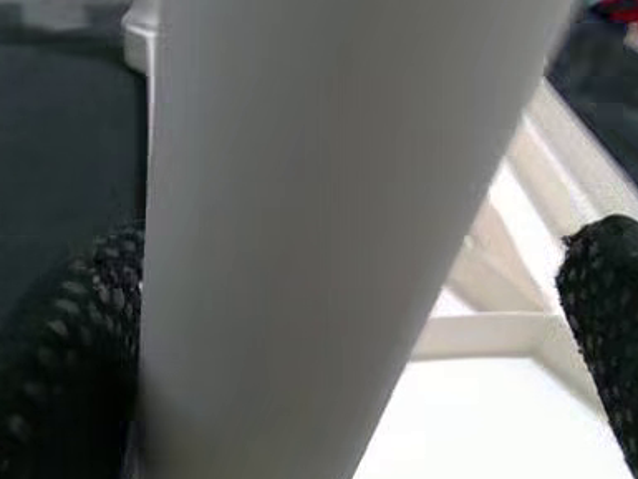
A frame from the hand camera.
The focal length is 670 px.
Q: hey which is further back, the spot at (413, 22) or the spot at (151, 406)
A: the spot at (151, 406)
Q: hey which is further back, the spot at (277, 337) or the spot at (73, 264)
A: the spot at (73, 264)
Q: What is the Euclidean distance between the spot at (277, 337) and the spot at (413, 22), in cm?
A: 3.1 centimetres
